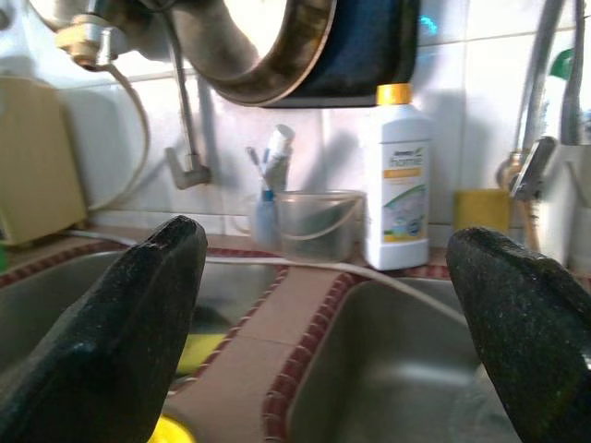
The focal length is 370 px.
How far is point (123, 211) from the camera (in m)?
0.728
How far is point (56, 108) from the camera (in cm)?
67.4
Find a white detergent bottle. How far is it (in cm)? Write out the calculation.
Location: (397, 151)
Endpoints: (395, 269), (399, 84)
Apparent size = √((399 − 395)² + (269 − 84)²) = 185 px
Real size ≈ 22.0 cm
Distance = focal length × real size / apparent size = 370 × 22.0 / 185 = 44.0 cm
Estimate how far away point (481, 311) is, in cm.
8.4
